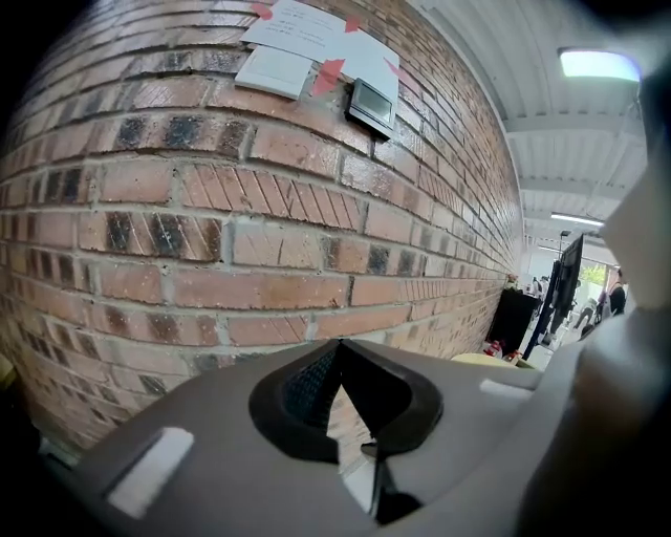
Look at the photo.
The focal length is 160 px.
For this image, determine the depth of the red brick wall at (262, 283). In centimeters, please. Digits only. It may not be in the frame, in which case answer "None".
18.8
